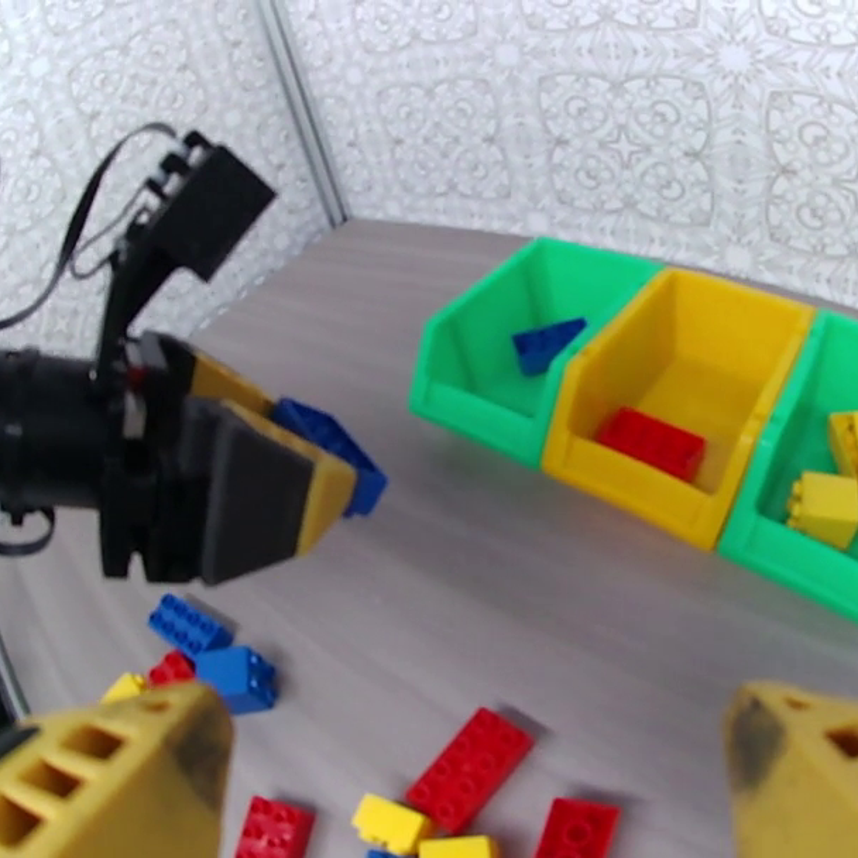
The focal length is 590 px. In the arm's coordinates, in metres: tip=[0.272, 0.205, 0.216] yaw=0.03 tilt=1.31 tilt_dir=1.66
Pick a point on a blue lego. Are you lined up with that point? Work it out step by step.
Blue lego: pixel (177, 621)
Going straight down, the gripper lands at: (581, 840)
Error right in the picture: about -0.256 m
Error up in the picture: about 0.135 m
Picture right, in the arm's axes = (cos(yaw), sin(yaw)) = (cos(0.03), sin(0.03)) = (1.000, 0.030)
Picture up, in the arm's axes = (-sin(yaw), cos(yaw)) = (-0.030, 1.000)
Move = error right * picture right + error up * picture up = -0.256 * (1.000, 0.030) + 0.135 * (-0.030, 1.000) = (-0.260, 0.127) m
New position = tip + move = (0.272, 0.205) + (-0.260, 0.127) = (0.012, 0.332) m
Distance to move = sqrt((-0.260)^2 + 0.127^2) = 0.289 m
Lined up (within 0.02 m)? 0.289 >= 0.02, so no
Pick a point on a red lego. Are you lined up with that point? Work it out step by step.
Red lego: pixel (490, 745)
Going straight down, the gripper lands at: (581, 840)
Error right in the picture: about -0.041 m
Error up in the picture: about 0.054 m
Picture right, in the arm's axes = (cos(yaw), sin(yaw)) = (cos(0.03), sin(0.03)) = (1.000, 0.030)
Picture up, in the arm's axes = (-sin(yaw), cos(yaw)) = (-0.030, 1.000)
Move = error right * picture right + error up * picture up = -0.041 * (1.000, 0.030) + 0.054 * (-0.030, 1.000) = (-0.043, 0.053) m
New position = tip + move = (0.272, 0.205) + (-0.043, 0.053) = (0.229, 0.258) m
Distance to move = sqrt((-0.043)^2 + 0.053^2) = 0.068 m
Lined up (within 0.02 m)? 0.068 >= 0.02, so no
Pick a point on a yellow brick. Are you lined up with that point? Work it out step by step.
Yellow brick: pixel (384, 823)
Going straight down, the gripper lands at: (581, 840)
Error right in the picture: about -0.090 m
Error up in the picture: about 0.010 m
Picture right, in the arm's axes = (cos(yaw), sin(yaw)) = (cos(0.03), sin(0.03)) = (1.000, 0.030)
Picture up, in the arm's axes = (-sin(yaw), cos(yaw)) = (-0.030, 1.000)
Move = error right * picture right + error up * picture up = -0.090 * (1.000, 0.030) + 0.010 * (-0.030, 1.000) = (-0.090, 0.007) m
New position = tip + move = (0.272, 0.205) + (-0.090, 0.007) = (0.182, 0.212) m
Distance to move = sqrt((-0.090)^2 + 0.007^2) = 0.090 m
Lined up (within 0.02 m)? 0.090 >= 0.02, so no
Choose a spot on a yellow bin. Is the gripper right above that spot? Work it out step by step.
Yellow bin: pixel (697, 353)
Going straight down, the gripper lands at: (581, 840)
Error right in the picture: about 0.127 m
Error up in the picture: about 0.327 m
Picture right, in the arm's axes = (cos(yaw), sin(yaw)) = (cos(0.03), sin(0.03)) = (1.000, 0.030)
Picture up, in the arm's axes = (-sin(yaw), cos(yaw)) = (-0.030, 1.000)
Move = error right * picture right + error up * picture up = 0.127 * (1.000, 0.030) + 0.327 * (-0.030, 1.000) = (0.117, 0.331) m
New position = tip + move = (0.272, 0.205) + (0.117, 0.331) = (0.389, 0.536) m
Distance to move = sqrt(0.117^2 + 0.331^2) = 0.351 m
Lined up (within 0.02 m)? 0.351 >= 0.02, so no
